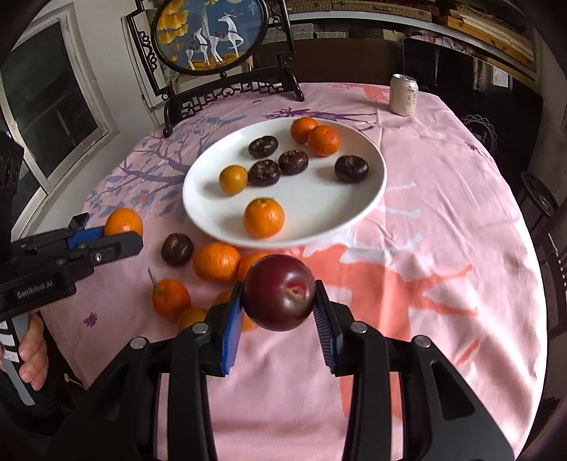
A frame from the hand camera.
<question>Which half of the photo, left or right, would you crop off to get rid of the drink can at (404, 95)?</question>
<answer>right</answer>
<question>Which word wrongly describes where the drink can at (404, 95) is relative to the dark red plum at (279, 291), right or left?</question>
<answer>left</answer>
